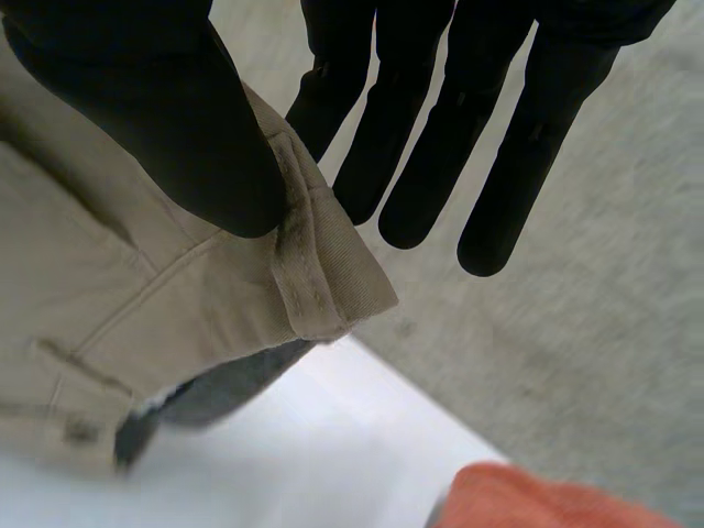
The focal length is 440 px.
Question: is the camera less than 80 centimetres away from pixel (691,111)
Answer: Yes

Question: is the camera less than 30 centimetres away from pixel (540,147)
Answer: Yes

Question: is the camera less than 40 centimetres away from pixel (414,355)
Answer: No

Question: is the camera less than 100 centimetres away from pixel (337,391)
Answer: Yes

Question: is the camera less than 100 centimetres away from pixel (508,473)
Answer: Yes

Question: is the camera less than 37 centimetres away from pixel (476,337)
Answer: No

